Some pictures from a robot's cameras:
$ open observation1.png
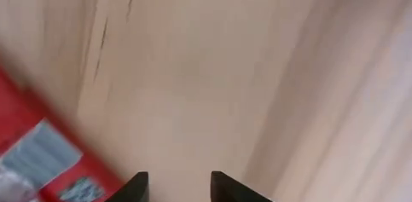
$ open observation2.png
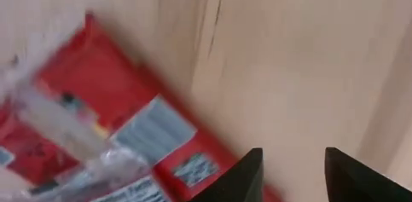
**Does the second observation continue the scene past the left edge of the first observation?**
yes

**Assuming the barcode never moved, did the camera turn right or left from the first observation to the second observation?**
left

